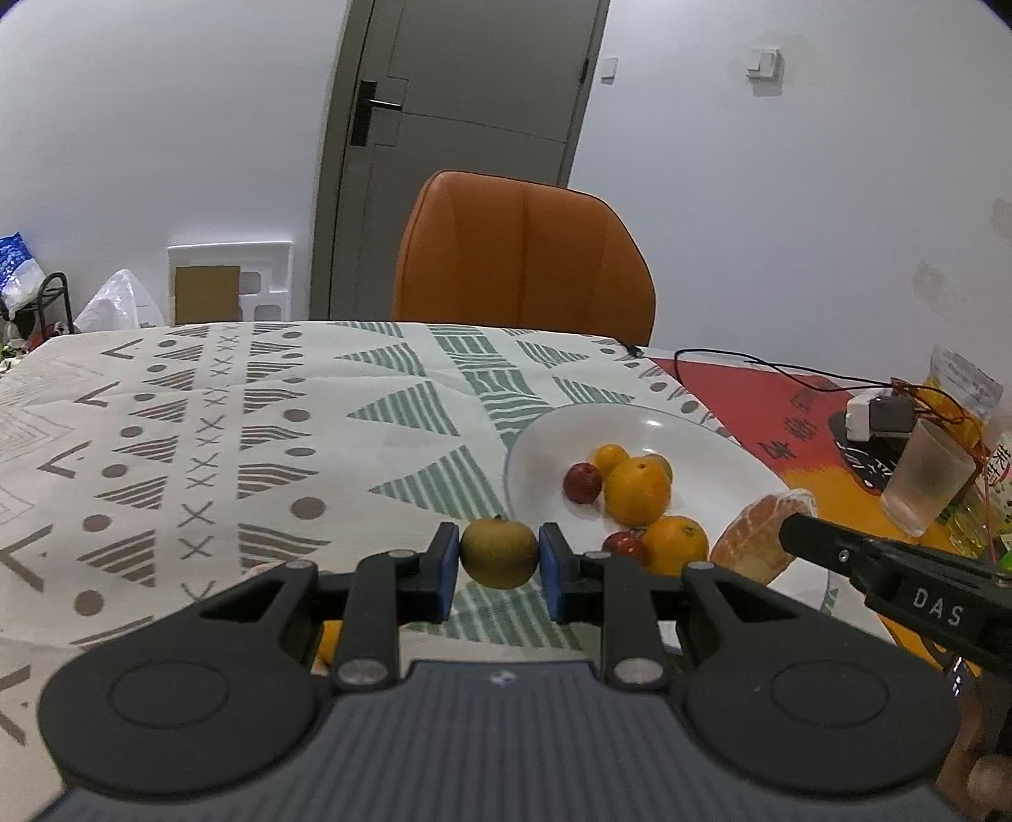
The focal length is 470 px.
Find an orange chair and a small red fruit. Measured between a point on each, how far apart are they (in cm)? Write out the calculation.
Orange chair: pixel (523, 251), depth ~ 75.7 cm
Small red fruit: pixel (583, 480), depth ~ 27.8 cm
Offset across the image ~ 32.2 cm
Depth offset = 75.7 - 27.8 = 47.9 cm
Total distance = sqrt(offset across the image**2 + depth offset**2) = sqrt(32.2**2 + 47.9**2) = 57.7 cm
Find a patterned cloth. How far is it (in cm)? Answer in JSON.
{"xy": [222, 442], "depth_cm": 26.3}
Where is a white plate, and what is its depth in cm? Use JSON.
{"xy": [545, 442], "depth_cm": 28.8}
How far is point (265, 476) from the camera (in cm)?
24.3
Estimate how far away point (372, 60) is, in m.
1.14
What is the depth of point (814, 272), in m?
0.76
